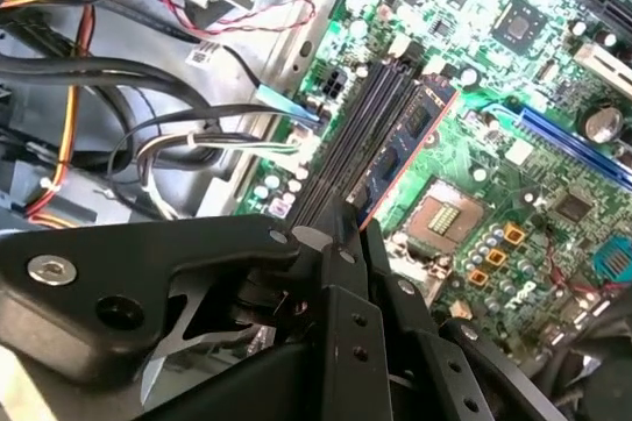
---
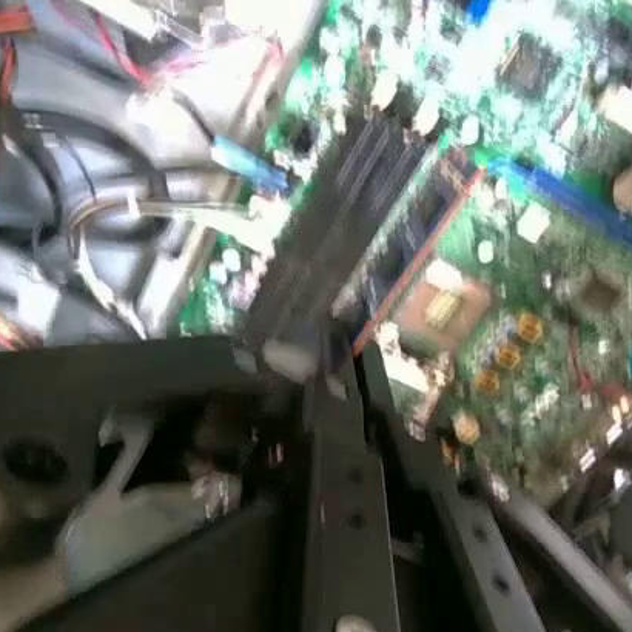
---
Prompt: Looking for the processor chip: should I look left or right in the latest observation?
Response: right

